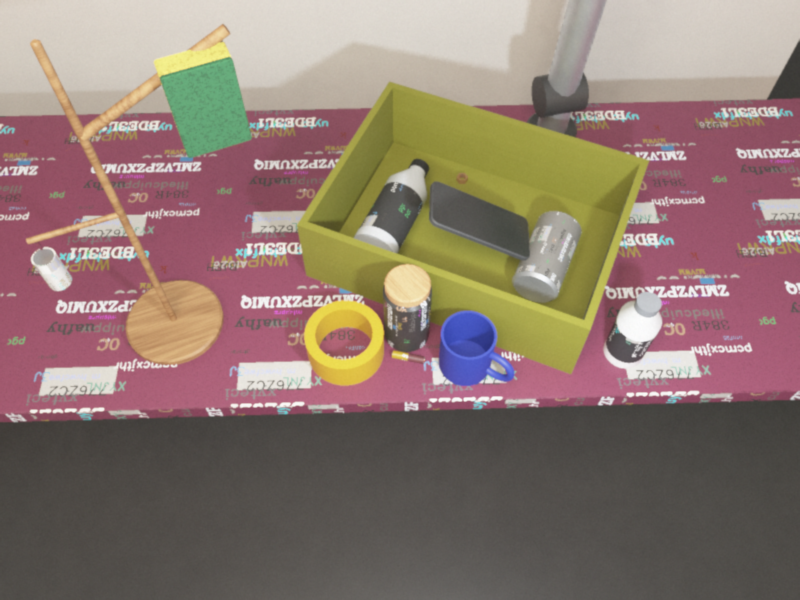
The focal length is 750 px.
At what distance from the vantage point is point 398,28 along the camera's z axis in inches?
52.61

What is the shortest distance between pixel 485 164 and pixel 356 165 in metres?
0.21

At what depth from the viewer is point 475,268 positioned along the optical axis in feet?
3.59

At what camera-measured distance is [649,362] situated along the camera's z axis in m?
1.02

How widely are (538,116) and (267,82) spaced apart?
0.54m

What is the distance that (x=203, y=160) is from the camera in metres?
1.21

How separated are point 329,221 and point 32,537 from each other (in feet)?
3.92

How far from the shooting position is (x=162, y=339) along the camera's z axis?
102.0 cm

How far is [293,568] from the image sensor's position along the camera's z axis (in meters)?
1.69

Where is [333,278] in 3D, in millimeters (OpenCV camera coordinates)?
(-95, -31, 1065)

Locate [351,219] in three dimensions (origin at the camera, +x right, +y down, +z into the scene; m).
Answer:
(-0.074, -0.123, 1.143)

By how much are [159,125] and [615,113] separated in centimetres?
76.8

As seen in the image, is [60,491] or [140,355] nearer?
[140,355]

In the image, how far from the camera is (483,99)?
1484mm

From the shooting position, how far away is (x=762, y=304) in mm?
1065

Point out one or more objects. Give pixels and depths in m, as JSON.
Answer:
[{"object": "mug", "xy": [470, 342], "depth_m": 1.028}]

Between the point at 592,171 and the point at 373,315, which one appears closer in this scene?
the point at 373,315

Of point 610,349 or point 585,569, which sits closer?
point 610,349
